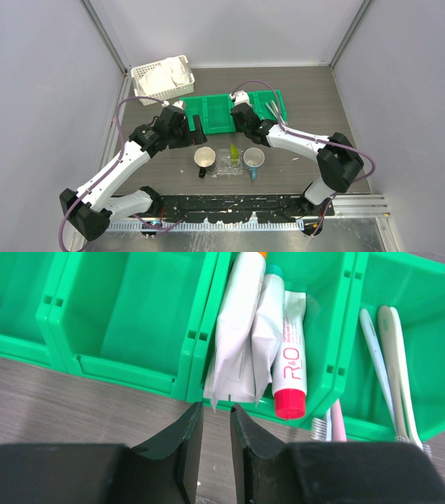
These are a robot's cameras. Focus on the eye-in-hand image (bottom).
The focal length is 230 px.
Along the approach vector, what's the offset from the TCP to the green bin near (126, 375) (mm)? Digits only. 66
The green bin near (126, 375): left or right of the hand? left
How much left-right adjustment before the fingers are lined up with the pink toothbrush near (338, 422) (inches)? right: 4
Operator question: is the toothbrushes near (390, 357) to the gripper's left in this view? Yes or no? no
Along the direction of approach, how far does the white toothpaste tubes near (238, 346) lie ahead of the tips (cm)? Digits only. 7
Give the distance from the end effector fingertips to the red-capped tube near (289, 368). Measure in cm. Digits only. 10
